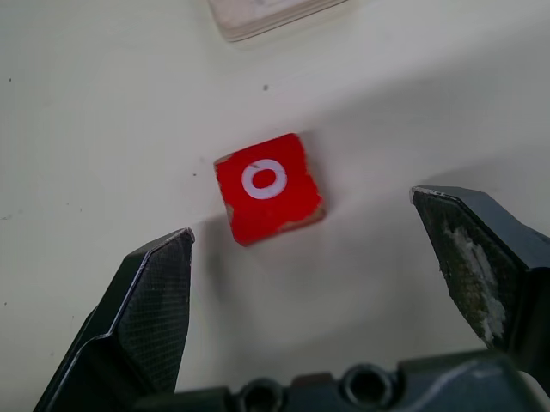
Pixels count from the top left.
Comparing the point at 154,268 and the point at 252,30, the smaller distance from the camera belongs to the point at 154,268.
Of the point at 149,279 and the block at 269,186, the more remote from the camera is the block at 269,186.
The point at 367,188 sits 10.9 cm from the camera.
